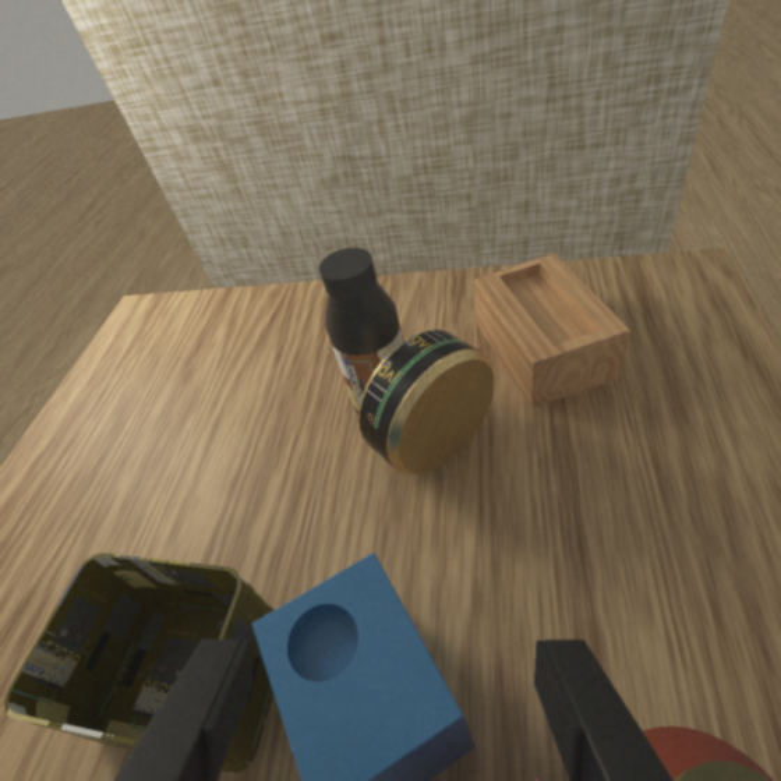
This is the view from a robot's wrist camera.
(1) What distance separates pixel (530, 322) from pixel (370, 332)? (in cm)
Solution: 11
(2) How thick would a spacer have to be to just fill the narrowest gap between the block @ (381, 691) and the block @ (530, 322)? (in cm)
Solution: 15
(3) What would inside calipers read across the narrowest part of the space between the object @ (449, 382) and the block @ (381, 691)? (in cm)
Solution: 7
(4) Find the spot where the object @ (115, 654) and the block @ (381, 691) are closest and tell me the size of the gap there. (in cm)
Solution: 1
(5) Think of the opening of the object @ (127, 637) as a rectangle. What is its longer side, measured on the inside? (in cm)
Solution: 8
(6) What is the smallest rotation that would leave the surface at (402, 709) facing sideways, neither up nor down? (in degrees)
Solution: 90
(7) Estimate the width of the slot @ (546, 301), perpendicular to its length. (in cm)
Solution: 3
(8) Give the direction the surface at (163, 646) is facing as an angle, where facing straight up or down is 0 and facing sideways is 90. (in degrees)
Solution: 0
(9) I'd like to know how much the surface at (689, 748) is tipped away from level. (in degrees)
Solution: 57
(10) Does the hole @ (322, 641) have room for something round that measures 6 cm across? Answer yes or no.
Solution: no
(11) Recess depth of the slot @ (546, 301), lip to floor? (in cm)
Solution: 1
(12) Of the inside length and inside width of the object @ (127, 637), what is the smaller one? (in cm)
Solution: 7
